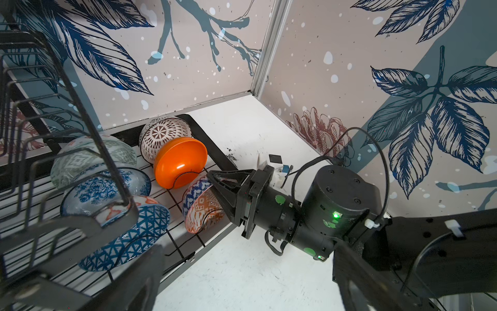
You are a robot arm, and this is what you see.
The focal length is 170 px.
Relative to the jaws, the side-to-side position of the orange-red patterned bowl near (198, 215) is 7.9 centimeters left.
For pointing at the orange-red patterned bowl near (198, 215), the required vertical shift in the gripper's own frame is down.
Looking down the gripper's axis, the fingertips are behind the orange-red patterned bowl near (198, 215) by 15.6 centimeters.
